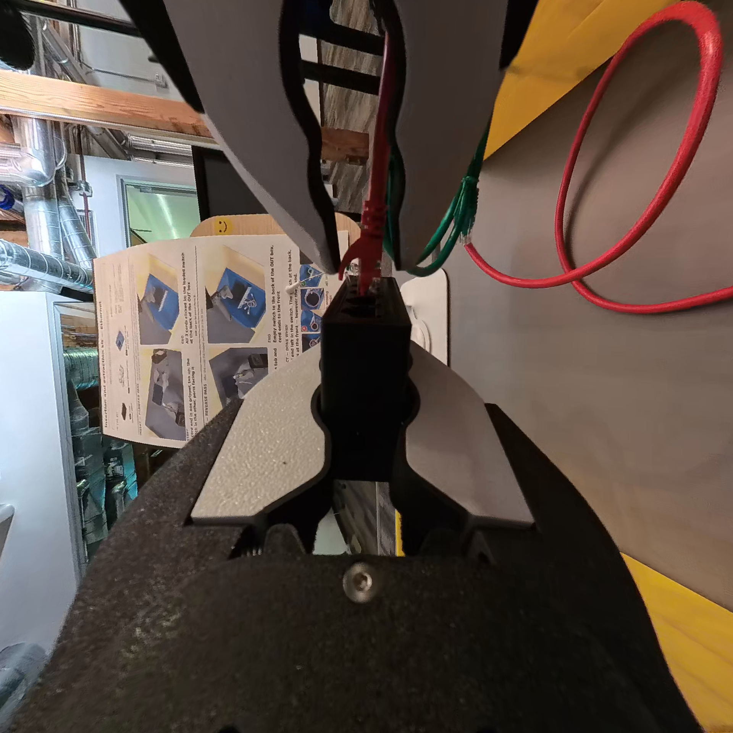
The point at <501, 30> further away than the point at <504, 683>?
Yes.

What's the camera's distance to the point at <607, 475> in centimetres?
23.7 centimetres.

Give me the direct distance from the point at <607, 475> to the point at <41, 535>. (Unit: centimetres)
339.0 centimetres.

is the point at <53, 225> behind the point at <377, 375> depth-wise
Yes.

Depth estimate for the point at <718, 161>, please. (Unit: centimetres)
17.4 centimetres.

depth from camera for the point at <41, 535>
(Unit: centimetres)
220.7 centimetres.

